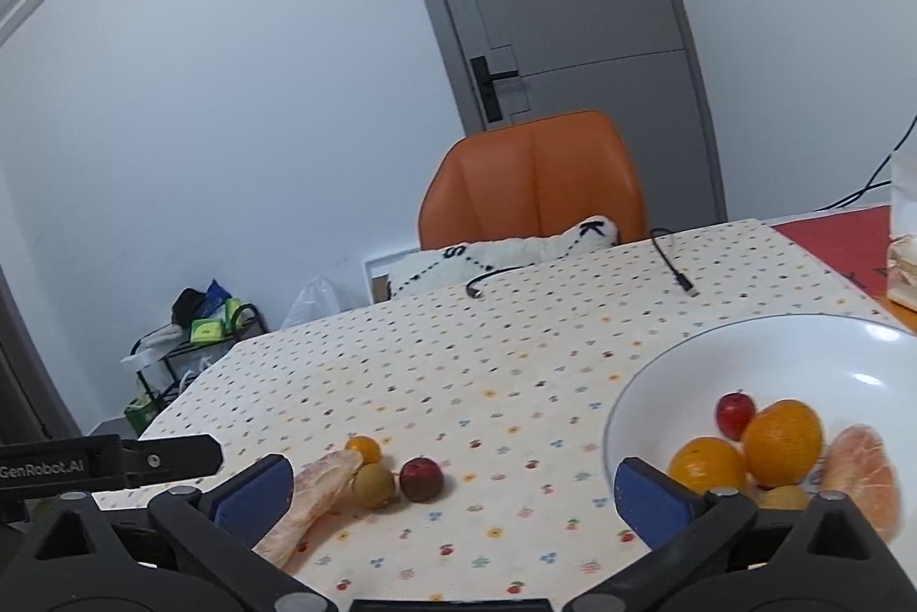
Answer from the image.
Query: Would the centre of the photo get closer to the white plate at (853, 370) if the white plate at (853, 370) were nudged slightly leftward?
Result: yes
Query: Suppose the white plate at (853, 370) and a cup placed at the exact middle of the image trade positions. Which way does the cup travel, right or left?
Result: right
